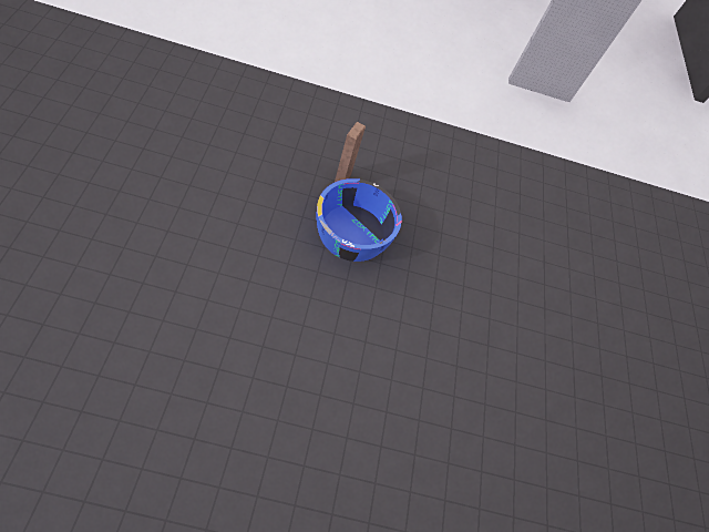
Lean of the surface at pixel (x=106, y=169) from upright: 90 deg
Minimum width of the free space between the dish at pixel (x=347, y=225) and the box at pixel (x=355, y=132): 1.3 cm
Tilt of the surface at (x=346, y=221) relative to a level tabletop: 0 deg
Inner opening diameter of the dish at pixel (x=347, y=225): 6.3 cm
